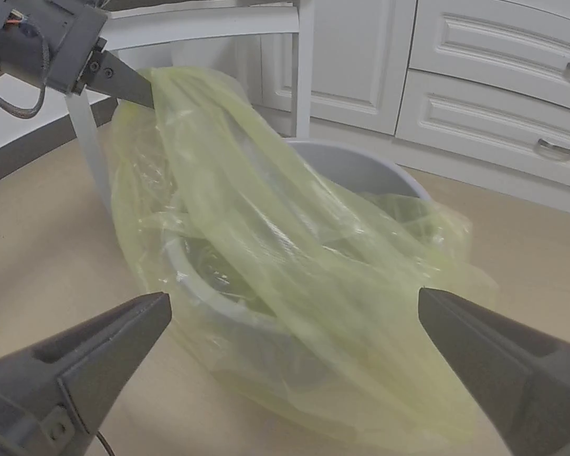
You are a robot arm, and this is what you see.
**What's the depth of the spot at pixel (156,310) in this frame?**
8.9 centimeters

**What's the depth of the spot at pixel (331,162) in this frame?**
30.9 centimeters

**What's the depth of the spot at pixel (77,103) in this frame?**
26.8 centimeters

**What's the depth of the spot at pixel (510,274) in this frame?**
43.1 centimeters

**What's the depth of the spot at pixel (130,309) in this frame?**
8.0 centimeters

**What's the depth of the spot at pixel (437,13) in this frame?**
39.4 centimeters

